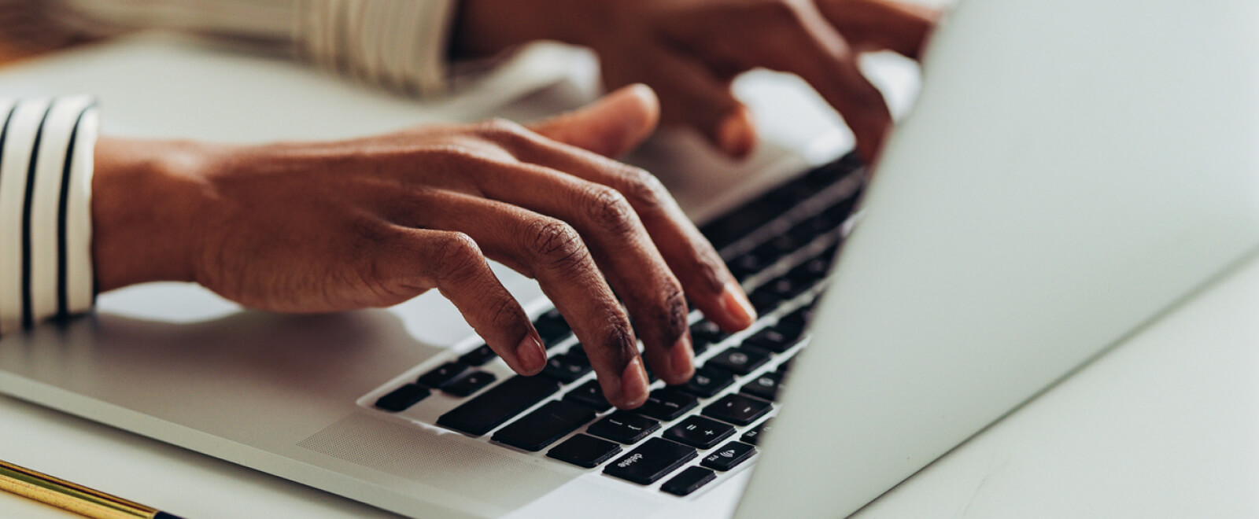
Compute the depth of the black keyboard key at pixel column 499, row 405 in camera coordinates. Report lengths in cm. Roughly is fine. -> 49
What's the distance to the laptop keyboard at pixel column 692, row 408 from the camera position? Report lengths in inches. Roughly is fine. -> 20
